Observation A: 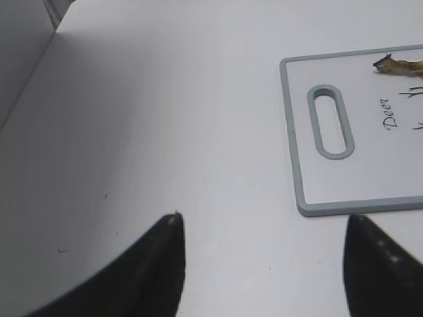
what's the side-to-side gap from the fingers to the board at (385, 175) right 12.3 cm
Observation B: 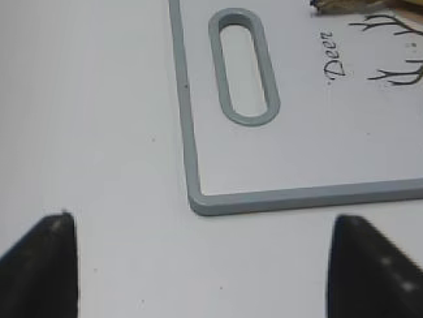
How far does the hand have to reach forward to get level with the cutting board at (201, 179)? around 24.7 cm
